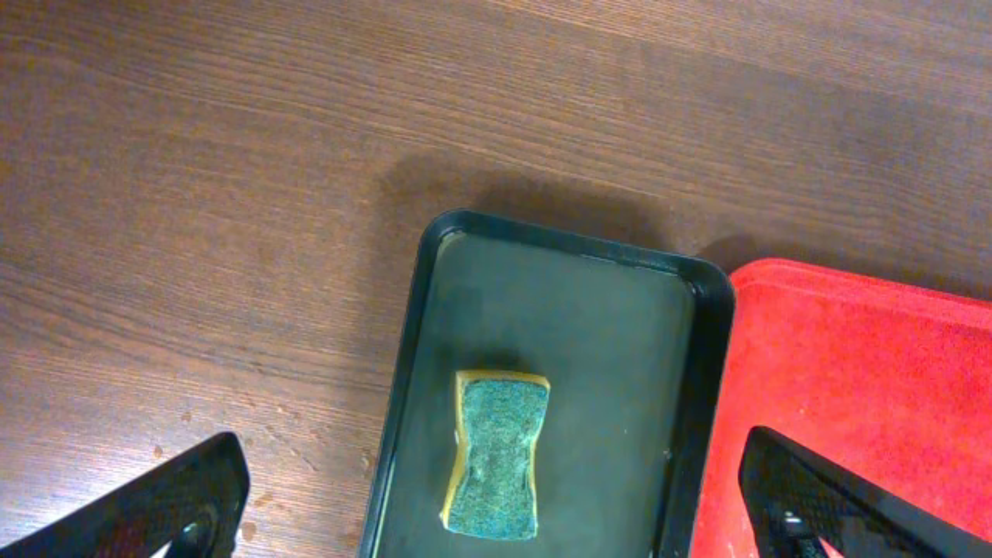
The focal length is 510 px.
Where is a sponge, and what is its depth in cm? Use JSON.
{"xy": [501, 397], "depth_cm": 29.6}
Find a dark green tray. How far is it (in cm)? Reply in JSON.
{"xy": [591, 312], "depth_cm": 32.9}
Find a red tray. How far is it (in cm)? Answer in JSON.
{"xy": [859, 369], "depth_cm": 34.3}
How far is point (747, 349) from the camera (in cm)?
33.7
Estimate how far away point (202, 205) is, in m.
0.32
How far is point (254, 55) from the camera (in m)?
0.33
